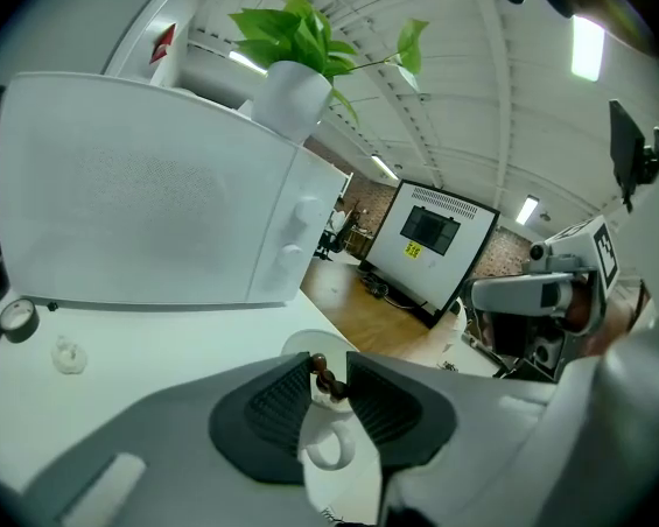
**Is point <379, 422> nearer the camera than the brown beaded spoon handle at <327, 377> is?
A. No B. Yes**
B

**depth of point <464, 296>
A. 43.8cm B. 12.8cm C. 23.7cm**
B

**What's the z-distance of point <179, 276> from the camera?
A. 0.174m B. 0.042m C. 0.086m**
A

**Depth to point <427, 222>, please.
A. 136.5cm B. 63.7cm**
B

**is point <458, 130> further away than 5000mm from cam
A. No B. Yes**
A

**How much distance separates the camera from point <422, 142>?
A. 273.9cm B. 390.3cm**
A

